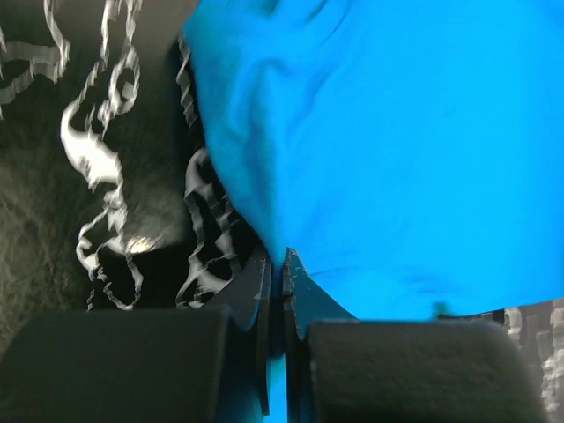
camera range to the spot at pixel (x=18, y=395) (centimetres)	2.9
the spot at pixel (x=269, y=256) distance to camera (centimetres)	13.0
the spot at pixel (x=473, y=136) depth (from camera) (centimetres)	29.2
